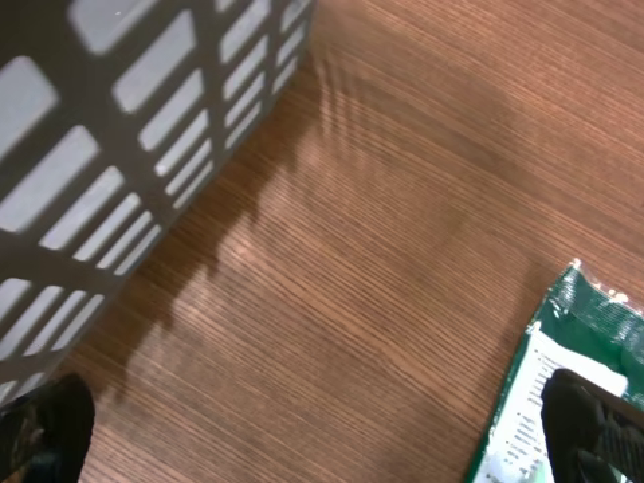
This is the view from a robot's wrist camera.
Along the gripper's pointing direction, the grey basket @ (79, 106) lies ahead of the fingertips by 2 cm.
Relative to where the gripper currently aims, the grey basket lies 5 cm left and 6 cm up.
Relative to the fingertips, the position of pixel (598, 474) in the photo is lower.
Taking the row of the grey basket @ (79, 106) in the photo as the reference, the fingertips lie below it.
